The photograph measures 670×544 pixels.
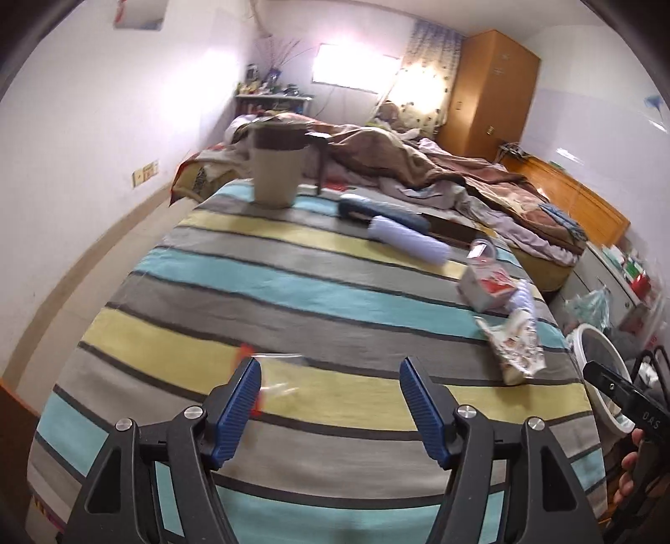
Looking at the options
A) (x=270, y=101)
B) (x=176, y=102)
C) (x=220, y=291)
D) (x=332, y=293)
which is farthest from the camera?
(x=270, y=101)

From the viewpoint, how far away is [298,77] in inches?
79.70

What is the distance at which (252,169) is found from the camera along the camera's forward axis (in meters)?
0.34

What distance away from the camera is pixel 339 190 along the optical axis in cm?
78.8

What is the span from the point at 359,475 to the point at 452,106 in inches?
119.45

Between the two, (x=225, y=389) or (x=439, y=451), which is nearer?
(x=439, y=451)

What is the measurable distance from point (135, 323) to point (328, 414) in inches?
7.15

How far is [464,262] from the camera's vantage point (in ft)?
1.19

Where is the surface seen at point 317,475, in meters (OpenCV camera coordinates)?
(-0.010, 0.113, 0.132)

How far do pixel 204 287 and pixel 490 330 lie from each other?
0.31m

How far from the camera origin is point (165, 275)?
229 millimetres

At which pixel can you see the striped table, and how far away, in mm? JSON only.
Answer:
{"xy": [251, 276], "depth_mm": 252}

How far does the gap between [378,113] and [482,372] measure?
2.80 meters

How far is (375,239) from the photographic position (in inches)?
13.92

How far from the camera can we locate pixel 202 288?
227 mm

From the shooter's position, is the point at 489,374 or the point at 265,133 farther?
the point at 265,133

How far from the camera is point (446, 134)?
212.7cm

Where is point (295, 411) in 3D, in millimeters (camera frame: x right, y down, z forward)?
(-26, 81, 163)
